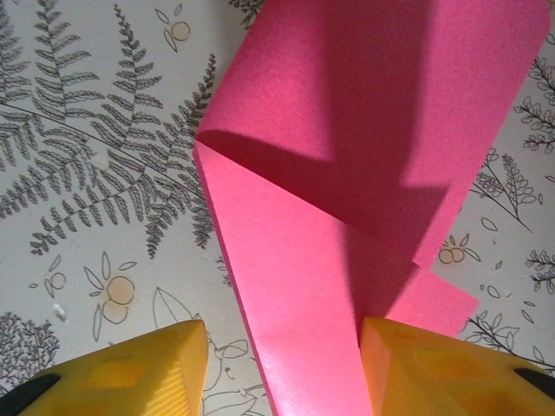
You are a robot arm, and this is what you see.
<question>What's the depth of the spot at pixel <309, 148> in this frame in centimeters? No need to be exact.</question>
<answer>From the lens, the spot at pixel <309, 148> is about 12cm away.</answer>
<question>How far away does the spot at pixel <143, 116> sit from the point where this was shot in centimeters? No need to be exact.</question>
<answer>The estimated depth of the spot at pixel <143, 116> from the camera is 13cm.</answer>
<question>Estimate the camera's range to the spot at pixel <44, 313>. Give it in centimeters. No need to be exact.</question>
<answer>Along the camera's viewing axis, the spot at pixel <44, 313> is 13cm out.</answer>
<question>I'd like the distance from the camera to the spot at pixel <279, 384>. Give it in centimeters. No need to be exact.</question>
<answer>Along the camera's viewing axis, the spot at pixel <279, 384> is 11cm out.</answer>
<question>How far would I have to move to get from the spot at pixel <416, 285> to the spot at pixel <157, 92> in a straight line in centimeters? No need to be exact.</question>
<answer>Measured point to point, the spot at pixel <416, 285> and the spot at pixel <157, 92> are 12cm apart.</answer>
